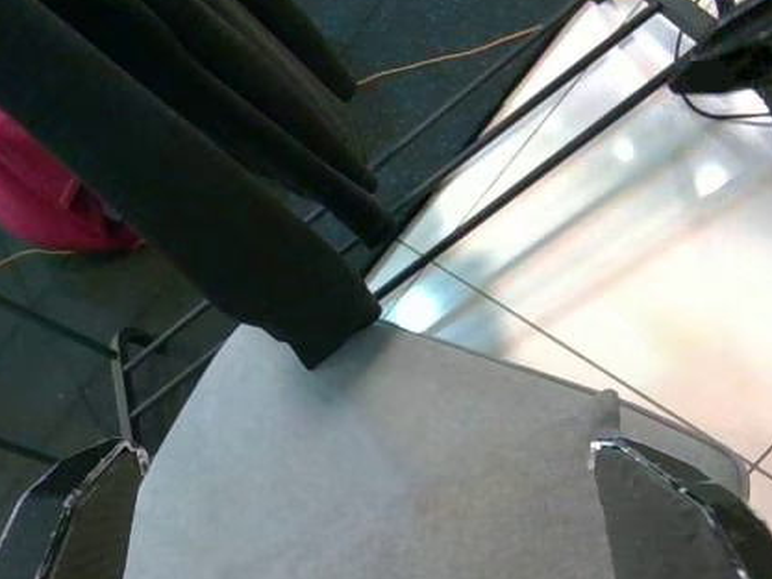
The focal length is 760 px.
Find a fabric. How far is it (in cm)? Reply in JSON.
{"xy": [8, 24], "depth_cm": 43.6}
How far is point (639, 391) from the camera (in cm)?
91.5
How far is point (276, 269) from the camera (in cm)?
63.8
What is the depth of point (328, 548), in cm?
53.8
